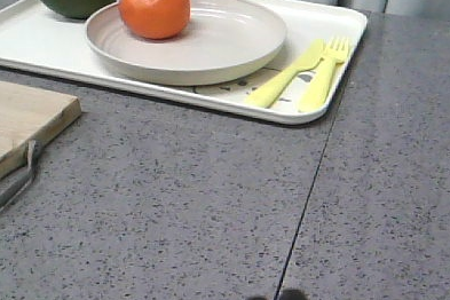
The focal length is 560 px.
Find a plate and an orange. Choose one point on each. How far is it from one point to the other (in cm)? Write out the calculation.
Plate: at (231, 37), depth ≈ 60.9 cm
Orange: at (152, 2), depth ≈ 55.6 cm
Difference in the image plane ≈ 7.6 cm
Depth difference = 60.9 − 55.6 = 5.3 cm
Straight-line distance = √(difference in the image plane² + depth difference²) = √(7.6² + 5.3²) = 9.3 cm
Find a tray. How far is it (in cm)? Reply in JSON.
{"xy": [23, 37], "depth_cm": 59.0}
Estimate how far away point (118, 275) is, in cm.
33.5
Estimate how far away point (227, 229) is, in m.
0.371
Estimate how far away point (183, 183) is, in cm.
40.8
